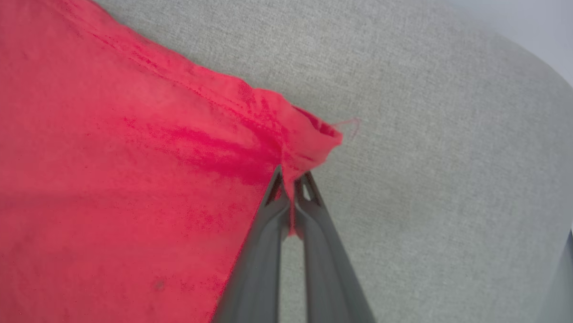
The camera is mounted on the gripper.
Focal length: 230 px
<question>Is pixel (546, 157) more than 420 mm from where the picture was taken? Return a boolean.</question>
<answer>False</answer>
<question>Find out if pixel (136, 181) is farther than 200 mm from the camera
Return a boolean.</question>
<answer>False</answer>
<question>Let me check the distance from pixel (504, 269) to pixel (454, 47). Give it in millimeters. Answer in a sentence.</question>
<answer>It's about 200 mm.</answer>
